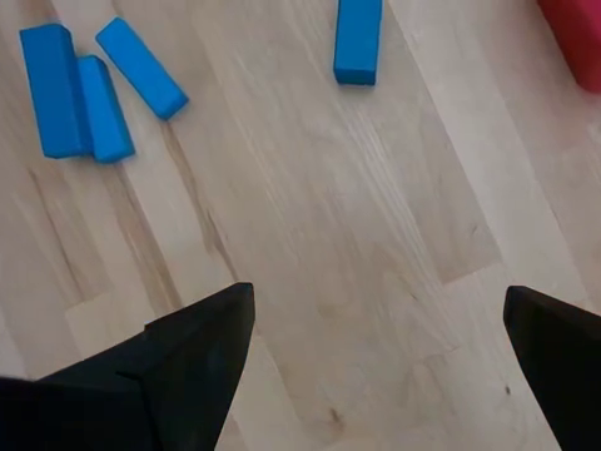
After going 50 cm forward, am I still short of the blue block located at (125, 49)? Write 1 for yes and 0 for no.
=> 0
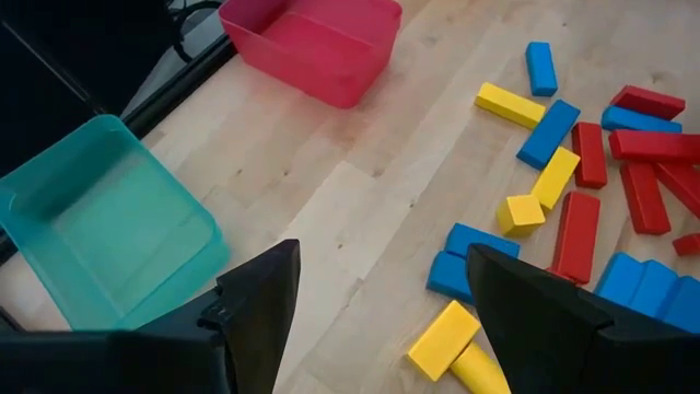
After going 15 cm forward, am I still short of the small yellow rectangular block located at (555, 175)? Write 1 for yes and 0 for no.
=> 1
